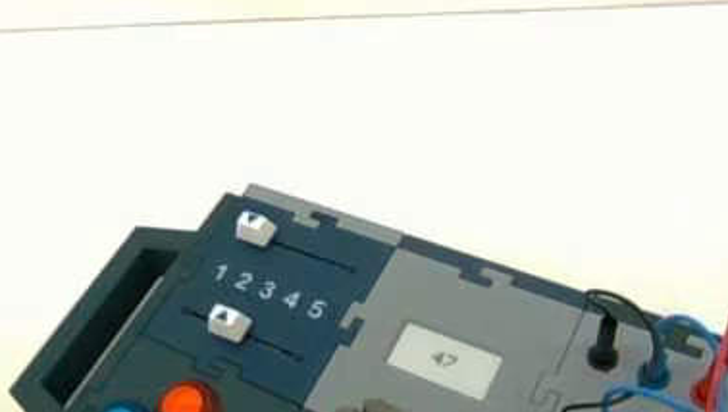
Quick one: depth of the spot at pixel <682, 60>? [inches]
23.5 inches.
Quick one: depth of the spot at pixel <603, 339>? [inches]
14.6 inches.
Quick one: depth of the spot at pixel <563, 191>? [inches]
21.3 inches.
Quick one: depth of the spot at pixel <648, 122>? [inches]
22.3 inches.
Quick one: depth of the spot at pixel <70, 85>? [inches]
27.2 inches.
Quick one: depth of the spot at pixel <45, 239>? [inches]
22.9 inches.
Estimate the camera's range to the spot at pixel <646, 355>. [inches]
14.6 inches.
